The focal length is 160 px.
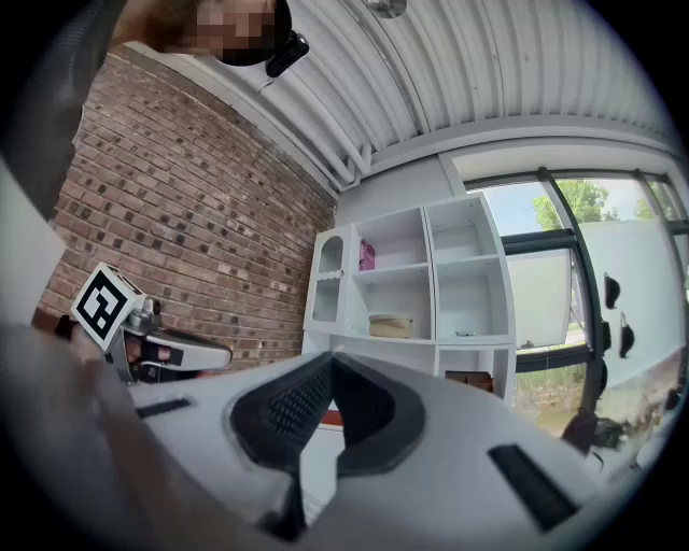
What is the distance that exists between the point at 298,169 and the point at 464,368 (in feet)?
5.701

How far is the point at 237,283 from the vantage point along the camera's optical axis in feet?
2.466

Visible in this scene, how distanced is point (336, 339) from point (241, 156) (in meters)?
1.379

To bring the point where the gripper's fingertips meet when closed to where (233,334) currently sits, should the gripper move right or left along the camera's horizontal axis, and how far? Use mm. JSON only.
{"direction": "left", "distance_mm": 525}

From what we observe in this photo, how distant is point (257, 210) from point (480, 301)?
4.303 feet

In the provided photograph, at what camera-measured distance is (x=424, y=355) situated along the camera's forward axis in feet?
2.620

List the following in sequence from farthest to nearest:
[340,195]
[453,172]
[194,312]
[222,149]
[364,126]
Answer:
1. [340,195]
2. [364,126]
3. [453,172]
4. [222,149]
5. [194,312]

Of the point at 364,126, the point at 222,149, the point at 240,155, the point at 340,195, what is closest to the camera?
the point at 222,149

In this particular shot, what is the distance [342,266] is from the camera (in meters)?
0.885

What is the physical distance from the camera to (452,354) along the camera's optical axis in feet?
2.324

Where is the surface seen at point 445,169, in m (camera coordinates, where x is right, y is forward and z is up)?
(0.830, 1.022, 0.831)

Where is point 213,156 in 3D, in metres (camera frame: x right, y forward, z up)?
(-0.677, 0.625, 0.634)

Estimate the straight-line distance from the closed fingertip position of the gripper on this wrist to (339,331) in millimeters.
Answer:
709

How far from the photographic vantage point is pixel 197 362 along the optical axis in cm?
7.4

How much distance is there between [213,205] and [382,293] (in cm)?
105.5

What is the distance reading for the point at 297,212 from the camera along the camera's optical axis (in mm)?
1136

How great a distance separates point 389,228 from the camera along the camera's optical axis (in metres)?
0.931

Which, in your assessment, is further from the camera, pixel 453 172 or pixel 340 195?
pixel 340 195

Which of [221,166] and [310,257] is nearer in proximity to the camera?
[221,166]

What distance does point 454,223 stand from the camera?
2.532 feet

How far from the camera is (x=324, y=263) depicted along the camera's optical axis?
1024mm

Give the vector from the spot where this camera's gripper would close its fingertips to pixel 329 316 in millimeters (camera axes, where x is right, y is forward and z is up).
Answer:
(-47, 757, -177)

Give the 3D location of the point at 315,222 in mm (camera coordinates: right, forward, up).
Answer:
(-198, 1298, 432)

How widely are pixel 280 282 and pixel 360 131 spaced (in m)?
1.487

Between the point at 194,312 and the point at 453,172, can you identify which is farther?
the point at 453,172

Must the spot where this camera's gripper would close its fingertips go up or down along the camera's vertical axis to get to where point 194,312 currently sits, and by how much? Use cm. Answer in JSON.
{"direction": "down", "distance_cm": 11.4}

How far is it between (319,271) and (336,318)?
31.0 centimetres
